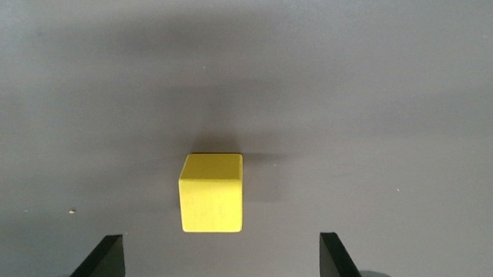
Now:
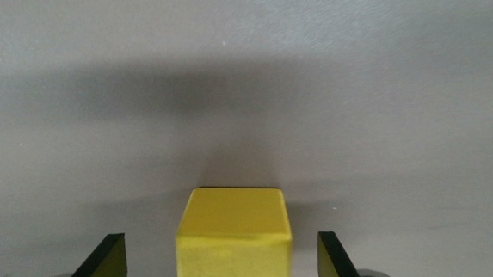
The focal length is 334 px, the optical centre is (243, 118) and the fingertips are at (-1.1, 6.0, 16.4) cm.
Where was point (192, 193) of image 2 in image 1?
[187, 158]
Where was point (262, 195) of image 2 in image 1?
[229, 157]
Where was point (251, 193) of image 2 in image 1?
[223, 156]
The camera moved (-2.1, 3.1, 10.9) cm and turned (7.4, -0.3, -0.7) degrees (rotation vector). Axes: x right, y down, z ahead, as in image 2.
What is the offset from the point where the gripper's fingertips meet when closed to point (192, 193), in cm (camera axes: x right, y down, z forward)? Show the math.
Same point in image 1: (187, 158)
Lens distortion: small
Without the rotation = (187, 158) rotated by (-7.4, 0.3, 0.7) degrees = (187, 202)
Parallax in y = 202 - 193 = 9 px, too small to triangulate
Depth by eye ≈ 17.8 cm
Right of the camera = (x - centre x) · depth / focal length = (192 - 243) · 17.8 / 334 = -2.7 cm
Down from the camera = (y - centre y) · depth / focal length = (193 - 118) · 17.8 / 334 = 4.0 cm
From the fingertips = (right, down, depth) - fingertips = (-2.7, 4.0, 17.8) - (-1.1, 6.0, 16.4) = (-1.6, -2.0, 1.4) cm
Between the fingers? no
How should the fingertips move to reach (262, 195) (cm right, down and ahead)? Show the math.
Same point in image 1: (229, 157)
Lens distortion: small
Without the rotation = (229, 157) rotated by (-7.4, 0.3, 0.7) degrees = (230, 201)
Parallax in x = 230 - 262 = -32 px
Pixels from centre = 230 - 243 = -13 px
Depth = (focal length · move right - pixels from centre · move ahead) / parallax = (334 · (-2.1) - (-13) · 10.9) / (-32) = (-701.4 - (-141.7)) / (-32) = -559.7 / (-32) = 17.5 cm
Right of the camera = (x - centre x) · depth / focal length = (262 - 243) · 17.5 / 334 = 1.0 cm
Down from the camera = (y - centre y) · depth / focal length = (195 - 118) · 17.5 / 334 = 4.0 cm
From the fingertips = (right, down, depth) - fingertips = (1.0, 4.0, 17.5) - (-1.1, 6.0, 16.4) = (2.1, -2.0, 1.1) cm
Between the fingers? maybe
